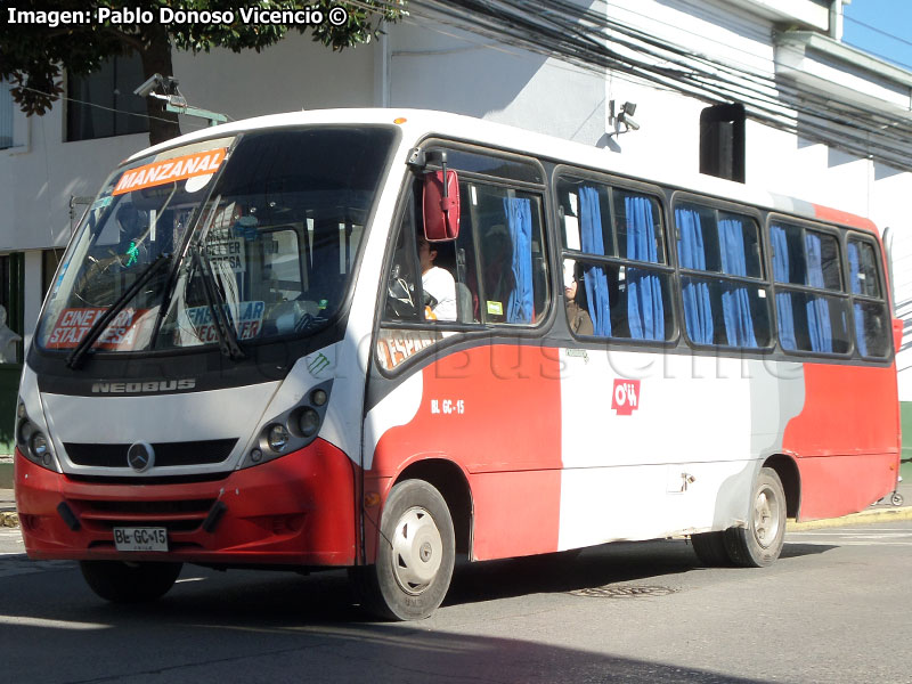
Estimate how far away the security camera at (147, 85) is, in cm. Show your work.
Edge pixels: (137, 95), (162, 75)
Real span ≈ 36.9 cm
Span in pixels = sqrt((162 - 137)^2 + (95 - 75)^2) = 32 px
Focal length ≈ 1330 px
Depth = focal length * real span / span in pixels = 1330 * 36.9 / 32 = 1533.7 cm
